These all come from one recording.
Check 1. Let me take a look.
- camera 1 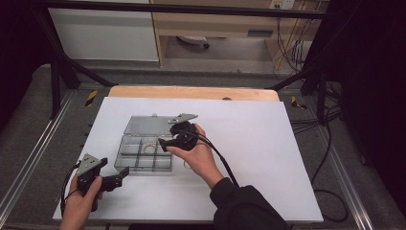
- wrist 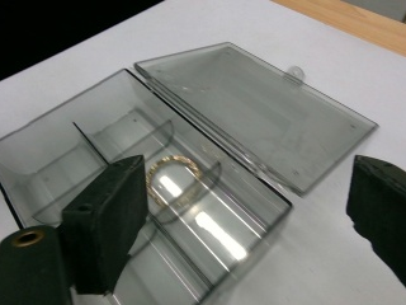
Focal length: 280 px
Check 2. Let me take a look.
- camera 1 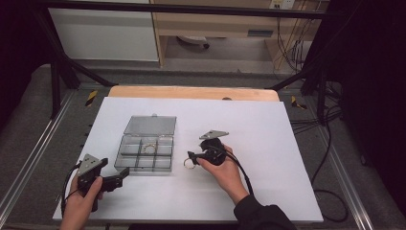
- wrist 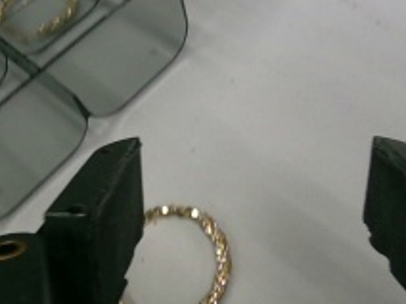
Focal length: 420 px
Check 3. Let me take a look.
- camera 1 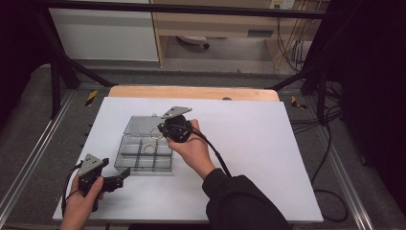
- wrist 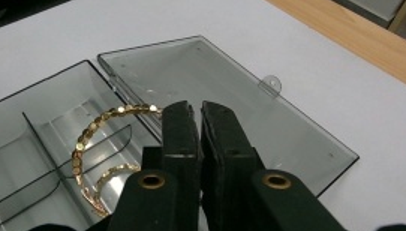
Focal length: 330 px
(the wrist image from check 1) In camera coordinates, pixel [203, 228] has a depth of 19.5 centimeters.
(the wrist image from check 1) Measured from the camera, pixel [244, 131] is 23.9 centimeters away.
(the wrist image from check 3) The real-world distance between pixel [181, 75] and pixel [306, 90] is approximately 11.2 centimeters.
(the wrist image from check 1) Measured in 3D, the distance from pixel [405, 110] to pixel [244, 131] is 14.5 centimeters.
